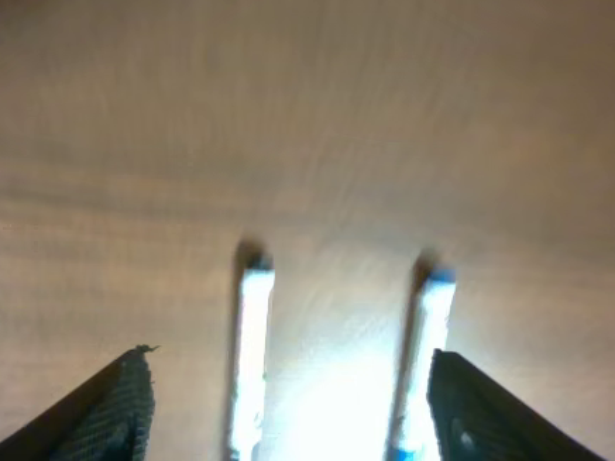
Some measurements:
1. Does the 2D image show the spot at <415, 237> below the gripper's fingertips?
No.
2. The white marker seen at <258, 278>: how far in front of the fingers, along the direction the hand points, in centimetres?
Around 12.9 centimetres to go.
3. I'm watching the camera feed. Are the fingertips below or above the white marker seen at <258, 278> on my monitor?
The fingertips appear below the white marker seen at <258, 278> in the photo.
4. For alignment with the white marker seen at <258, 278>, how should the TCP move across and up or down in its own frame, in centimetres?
It's 1.9 centimetres to the left and 6.2 centimetres down.
